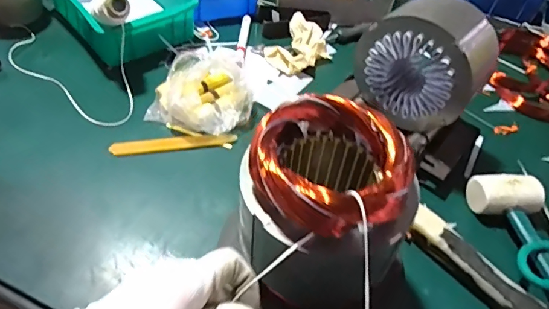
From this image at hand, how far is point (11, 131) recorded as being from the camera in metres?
0.564

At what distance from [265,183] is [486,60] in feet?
1.178

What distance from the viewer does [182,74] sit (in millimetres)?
599

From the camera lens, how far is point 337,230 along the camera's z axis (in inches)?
13.04

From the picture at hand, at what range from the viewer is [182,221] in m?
0.505

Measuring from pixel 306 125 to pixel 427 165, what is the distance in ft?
0.761

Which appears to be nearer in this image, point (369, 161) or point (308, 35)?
point (369, 161)

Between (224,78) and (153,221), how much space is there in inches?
10.21

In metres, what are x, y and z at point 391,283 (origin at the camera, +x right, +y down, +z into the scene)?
(0.121, 0.134, 0.458)

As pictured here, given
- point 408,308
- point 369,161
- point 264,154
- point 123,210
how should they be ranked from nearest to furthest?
1. point 264,154
2. point 369,161
3. point 408,308
4. point 123,210

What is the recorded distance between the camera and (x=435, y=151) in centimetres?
57.7

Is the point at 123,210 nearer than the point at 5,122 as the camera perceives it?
Yes

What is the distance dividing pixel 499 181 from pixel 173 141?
0.419m

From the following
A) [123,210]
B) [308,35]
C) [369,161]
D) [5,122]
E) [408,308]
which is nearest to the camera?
[369,161]

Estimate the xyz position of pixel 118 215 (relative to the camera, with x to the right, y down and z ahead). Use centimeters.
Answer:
(-18.4, 7.2, 50.3)

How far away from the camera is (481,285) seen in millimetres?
462

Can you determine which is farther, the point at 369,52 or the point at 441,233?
the point at 369,52

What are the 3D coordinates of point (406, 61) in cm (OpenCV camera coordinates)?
(16.1, -11.4, 52.5)

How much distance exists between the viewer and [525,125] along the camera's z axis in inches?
27.49

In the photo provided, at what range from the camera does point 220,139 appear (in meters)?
0.579

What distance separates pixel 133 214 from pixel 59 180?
106 mm

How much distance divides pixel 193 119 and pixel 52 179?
189 mm

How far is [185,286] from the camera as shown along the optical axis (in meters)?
0.295
